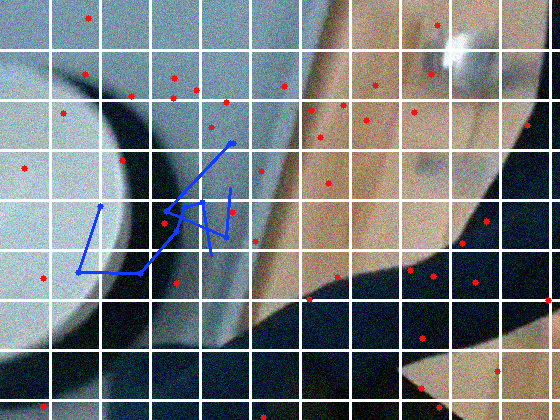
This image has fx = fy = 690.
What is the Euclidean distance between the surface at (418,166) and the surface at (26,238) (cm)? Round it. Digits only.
24

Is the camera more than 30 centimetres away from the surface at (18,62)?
yes

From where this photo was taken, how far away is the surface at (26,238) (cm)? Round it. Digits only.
41

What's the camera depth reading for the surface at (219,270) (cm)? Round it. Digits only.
39

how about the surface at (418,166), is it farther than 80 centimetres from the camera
no

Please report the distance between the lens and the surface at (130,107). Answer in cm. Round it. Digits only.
41

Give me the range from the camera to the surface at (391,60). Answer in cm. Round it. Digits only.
43

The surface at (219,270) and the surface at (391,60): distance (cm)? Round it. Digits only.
17

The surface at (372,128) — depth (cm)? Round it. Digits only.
41

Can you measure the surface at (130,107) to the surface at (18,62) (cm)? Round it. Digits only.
10

